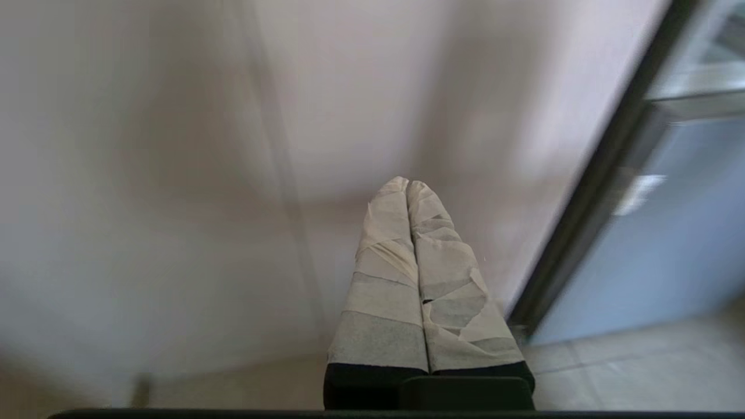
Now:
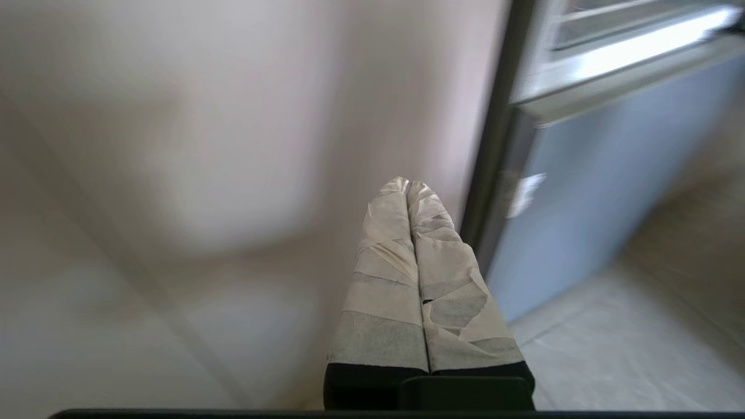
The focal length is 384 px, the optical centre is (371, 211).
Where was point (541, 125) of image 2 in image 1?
[675, 123]
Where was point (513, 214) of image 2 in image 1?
[621, 212]
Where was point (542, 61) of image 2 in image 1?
[692, 61]
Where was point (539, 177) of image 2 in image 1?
[658, 178]
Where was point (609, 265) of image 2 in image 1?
[714, 310]
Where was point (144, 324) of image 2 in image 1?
[279, 226]
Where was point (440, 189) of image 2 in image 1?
[552, 172]
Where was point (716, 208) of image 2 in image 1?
out of view
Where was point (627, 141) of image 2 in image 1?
out of view
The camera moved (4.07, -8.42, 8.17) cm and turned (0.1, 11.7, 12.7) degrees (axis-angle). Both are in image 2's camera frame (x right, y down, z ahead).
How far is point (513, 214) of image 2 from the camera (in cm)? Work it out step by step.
In image 1: (621, 212)
Lens distortion: small
With the camera's turn undone = (621, 212) rotated by (-0.1, -11.7, -12.7) degrees = (517, 171)
Parallax in y = 171 - 214 = -43 px
Pixels from centre = 171 - 211 = -40 px
Depth = (focal length · move down - pixels from centre · move ahead) / parallax = (384 · (-8.42) - (-40) · 8.17) / (-43) = (-3233.28 - (-326.8)) / (-43) = -2906.48 / (-43) = 67.6 cm
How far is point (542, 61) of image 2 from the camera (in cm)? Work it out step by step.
In image 1: (692, 61)
Lens distortion: small
With the camera's turn undone = (692, 61) rotated by (-0.1, -11.7, -12.7) degrees = (544, 29)
Parallax in y = 29 - 61 = -32 px
Pixels from centre = 29 - 211 = -182 px
Depth = (focal length · move down - pixels from centre · move ahead) / parallax = (384 · (-8.42) - (-182) · 8.17) / (-32) = (-3233.28 - (-1486.94)) / (-32) = -1746.34 / (-32) = 54.6 cm
